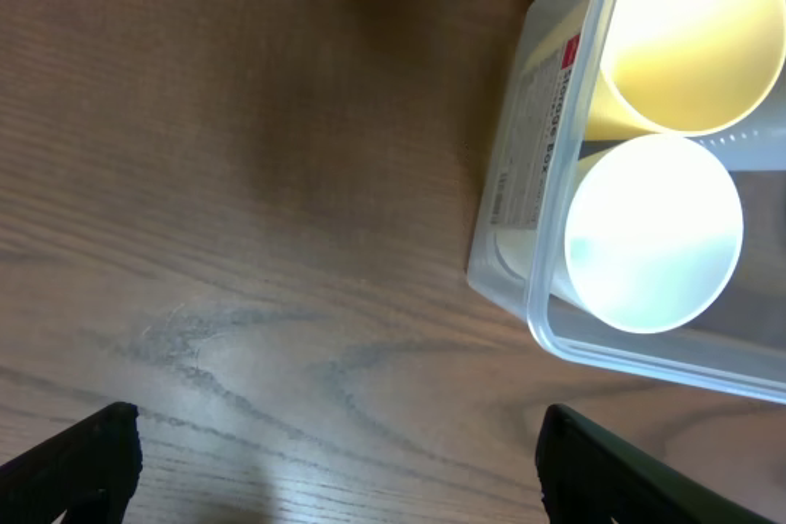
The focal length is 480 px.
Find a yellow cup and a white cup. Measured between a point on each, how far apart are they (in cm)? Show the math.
Yellow cup: at (693, 58), depth ≈ 19.9 cm
White cup: at (654, 224), depth ≈ 19.1 cm
Offset in the image plane ≈ 7.5 cm
Depth offset = 19.9 - 19.1 = 0.8 cm
Straight-line distance = √(offset in the image plane² + depth offset²) = √(7.5² + 0.8²) = 7.5 cm
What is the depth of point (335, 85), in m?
0.252
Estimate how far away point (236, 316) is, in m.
0.258
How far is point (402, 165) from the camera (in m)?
0.260
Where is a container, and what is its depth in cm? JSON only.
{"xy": [728, 351], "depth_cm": 29.4}
